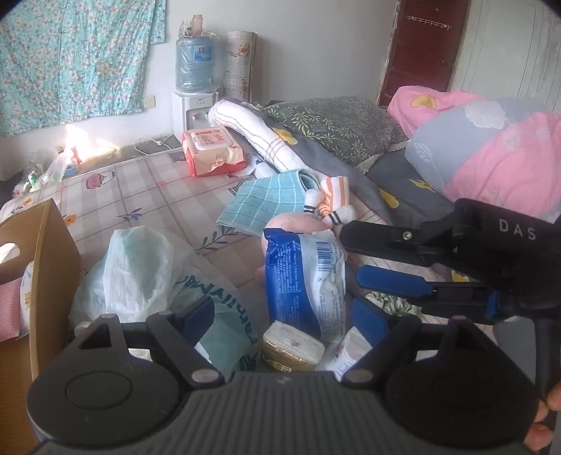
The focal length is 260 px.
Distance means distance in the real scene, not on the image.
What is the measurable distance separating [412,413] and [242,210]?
0.41 meters

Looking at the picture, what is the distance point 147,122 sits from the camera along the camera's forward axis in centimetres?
157.4

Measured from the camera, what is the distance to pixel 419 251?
4.58 inches

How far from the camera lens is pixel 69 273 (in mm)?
263

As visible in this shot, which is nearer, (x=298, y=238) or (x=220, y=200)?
(x=298, y=238)

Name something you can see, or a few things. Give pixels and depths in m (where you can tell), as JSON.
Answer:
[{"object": "striped cloth", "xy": [333, 192], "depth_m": 0.357}, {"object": "white plastic bag", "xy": [140, 273], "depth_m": 0.211}, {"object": "red wipes pack", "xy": [214, 150], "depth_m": 0.496}, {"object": "teal towel", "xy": [266, 203], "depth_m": 0.452}, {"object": "cardboard box", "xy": [45, 266]}, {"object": "small gold-wrapped pack", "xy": [291, 350], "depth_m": 0.215}]

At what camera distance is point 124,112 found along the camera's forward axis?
4.588 feet

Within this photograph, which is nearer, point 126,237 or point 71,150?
point 126,237

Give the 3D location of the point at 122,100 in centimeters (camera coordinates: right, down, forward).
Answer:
(-108.3, -93.0, 133.0)

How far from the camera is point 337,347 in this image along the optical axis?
0.27 metres

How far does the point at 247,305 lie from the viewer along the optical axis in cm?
32.4

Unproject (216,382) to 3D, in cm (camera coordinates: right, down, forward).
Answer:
(-1.7, 3.6, 5.8)

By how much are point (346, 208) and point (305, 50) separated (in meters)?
2.12

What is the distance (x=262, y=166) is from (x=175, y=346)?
0.48m

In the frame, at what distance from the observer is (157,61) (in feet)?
4.29

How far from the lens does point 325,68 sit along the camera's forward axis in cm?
201.0

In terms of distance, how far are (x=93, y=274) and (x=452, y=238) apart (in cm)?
31.4

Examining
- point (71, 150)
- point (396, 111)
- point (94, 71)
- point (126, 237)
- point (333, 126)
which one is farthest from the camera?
point (71, 150)
